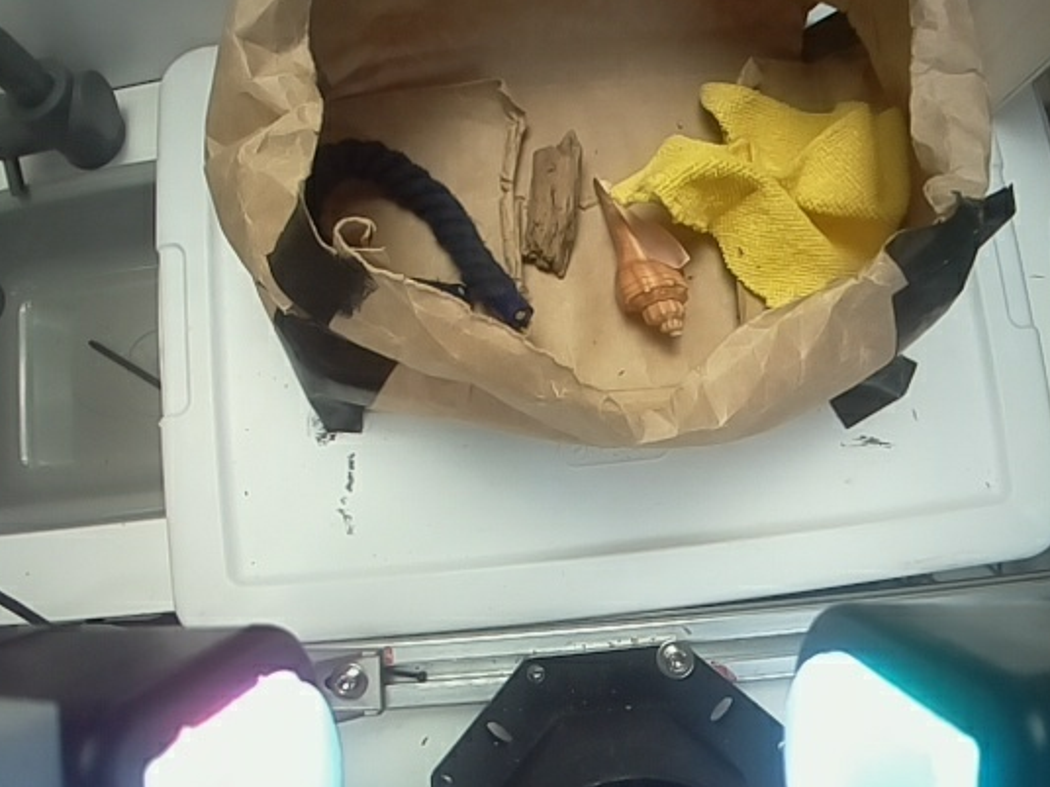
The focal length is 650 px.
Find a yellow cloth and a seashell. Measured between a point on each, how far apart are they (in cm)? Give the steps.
Yellow cloth: at (804, 192), depth ≈ 26.6 cm
Seashell: at (651, 286), depth ≈ 27.6 cm
Difference across the image ≈ 7.4 cm
Depth difference = 27.6 − 26.6 = 1.0 cm
Total distance = √(difference across the image² + depth difference²) = √(7.4² + 1.0²) = 7.5 cm
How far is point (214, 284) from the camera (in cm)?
31.2
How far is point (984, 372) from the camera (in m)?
0.30
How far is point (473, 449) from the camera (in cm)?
30.0
